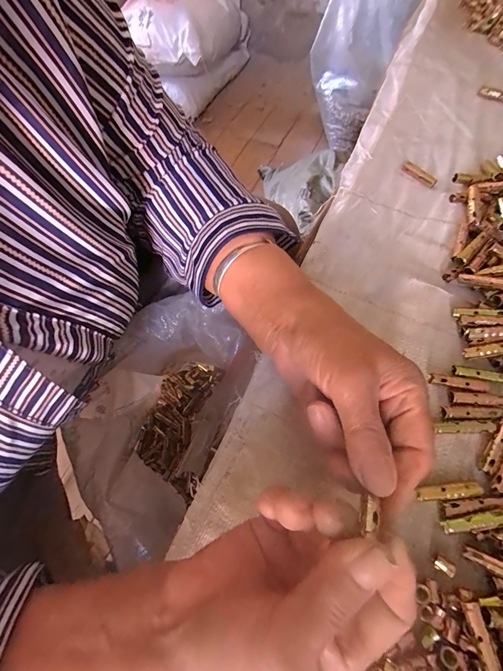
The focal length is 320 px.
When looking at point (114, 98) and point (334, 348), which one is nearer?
point (334, 348)

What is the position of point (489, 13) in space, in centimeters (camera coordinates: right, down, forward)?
(32.9, -44.5, 44.5)

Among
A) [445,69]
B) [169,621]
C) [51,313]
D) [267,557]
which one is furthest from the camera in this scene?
[445,69]

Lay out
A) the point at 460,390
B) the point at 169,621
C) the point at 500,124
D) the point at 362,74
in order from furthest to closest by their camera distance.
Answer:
the point at 362,74
the point at 500,124
the point at 460,390
the point at 169,621

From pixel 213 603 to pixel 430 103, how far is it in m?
0.533

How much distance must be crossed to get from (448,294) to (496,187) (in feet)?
0.419

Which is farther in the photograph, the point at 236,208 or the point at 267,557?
the point at 236,208

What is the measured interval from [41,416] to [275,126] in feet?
4.455

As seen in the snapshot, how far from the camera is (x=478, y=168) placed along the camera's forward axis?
13.10 inches

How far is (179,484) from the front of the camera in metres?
0.443

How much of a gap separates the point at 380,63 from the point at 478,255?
3.105 ft

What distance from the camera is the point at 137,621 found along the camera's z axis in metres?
0.151

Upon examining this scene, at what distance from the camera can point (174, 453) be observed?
1.536 feet

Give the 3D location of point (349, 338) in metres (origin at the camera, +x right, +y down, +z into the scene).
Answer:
(0.056, 0.002, 0.183)

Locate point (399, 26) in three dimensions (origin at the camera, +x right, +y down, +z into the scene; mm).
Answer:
(363, -760, 792)

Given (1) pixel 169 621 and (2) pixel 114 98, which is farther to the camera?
(2) pixel 114 98

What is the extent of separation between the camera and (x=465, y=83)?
407 mm

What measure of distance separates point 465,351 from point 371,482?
15.4 centimetres

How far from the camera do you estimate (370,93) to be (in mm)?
962

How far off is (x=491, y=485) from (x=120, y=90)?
34.5 centimetres

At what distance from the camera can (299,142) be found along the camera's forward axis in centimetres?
113.9

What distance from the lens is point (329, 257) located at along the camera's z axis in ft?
0.975

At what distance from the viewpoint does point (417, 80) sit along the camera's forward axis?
427 mm
